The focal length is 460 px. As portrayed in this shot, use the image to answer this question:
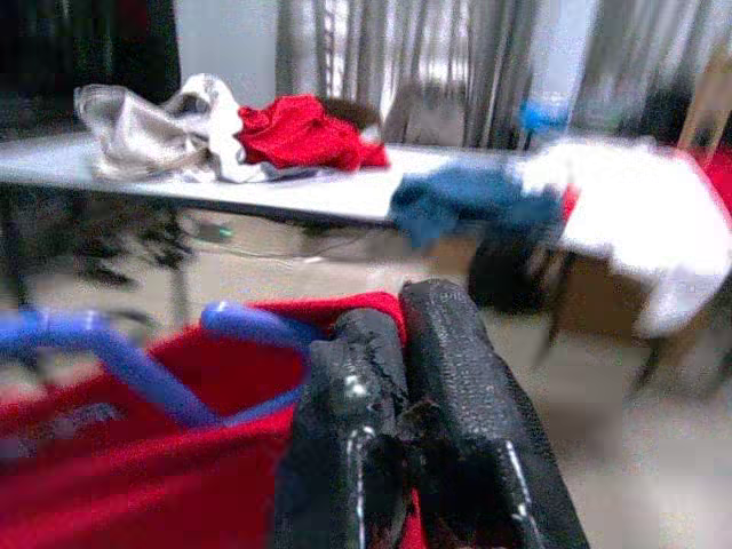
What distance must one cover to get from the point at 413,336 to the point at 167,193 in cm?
76.6

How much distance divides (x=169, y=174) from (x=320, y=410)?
0.862m

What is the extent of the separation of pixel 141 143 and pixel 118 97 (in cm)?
8.3

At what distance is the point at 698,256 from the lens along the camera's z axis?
0.663 m

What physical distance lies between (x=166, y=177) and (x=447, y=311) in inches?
33.47

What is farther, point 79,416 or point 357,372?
point 79,416

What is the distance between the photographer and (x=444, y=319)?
0.249 feet

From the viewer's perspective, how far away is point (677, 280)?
26.46 inches

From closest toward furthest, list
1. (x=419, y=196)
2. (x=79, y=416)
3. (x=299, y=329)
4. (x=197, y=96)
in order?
(x=299, y=329) → (x=79, y=416) → (x=419, y=196) → (x=197, y=96)

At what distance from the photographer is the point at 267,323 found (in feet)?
0.309

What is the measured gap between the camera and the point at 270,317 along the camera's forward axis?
0.313 feet

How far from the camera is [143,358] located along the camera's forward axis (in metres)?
0.107

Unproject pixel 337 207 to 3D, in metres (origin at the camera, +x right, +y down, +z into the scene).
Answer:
(-0.045, -0.101, 0.742)

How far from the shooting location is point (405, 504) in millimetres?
61

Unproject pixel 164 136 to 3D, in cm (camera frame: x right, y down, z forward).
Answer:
(-38.4, -25.4, 87.2)

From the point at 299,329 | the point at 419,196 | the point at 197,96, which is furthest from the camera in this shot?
the point at 197,96

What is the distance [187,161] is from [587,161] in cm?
74.4

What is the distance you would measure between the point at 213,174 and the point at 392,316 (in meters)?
0.817

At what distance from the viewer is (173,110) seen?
3.023ft

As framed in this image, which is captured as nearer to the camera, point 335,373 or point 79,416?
point 335,373

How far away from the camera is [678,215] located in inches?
27.78

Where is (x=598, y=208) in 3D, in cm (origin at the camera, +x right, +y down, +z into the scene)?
(36.4, -9.6, 71.7)
